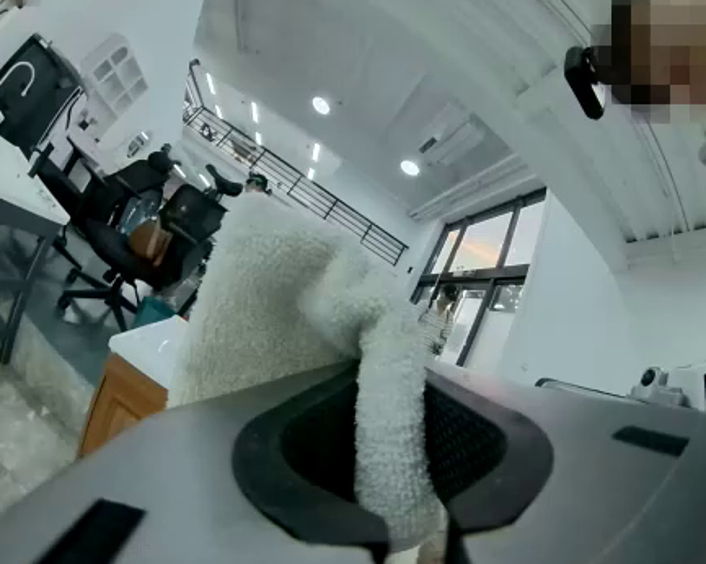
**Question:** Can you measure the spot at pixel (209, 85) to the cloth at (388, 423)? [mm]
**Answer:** 8105 mm.

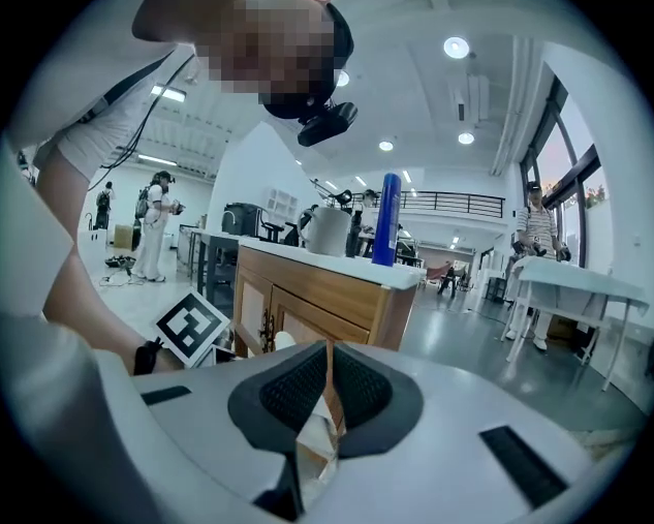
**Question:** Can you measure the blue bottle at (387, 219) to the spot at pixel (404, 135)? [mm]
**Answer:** 6186 mm.

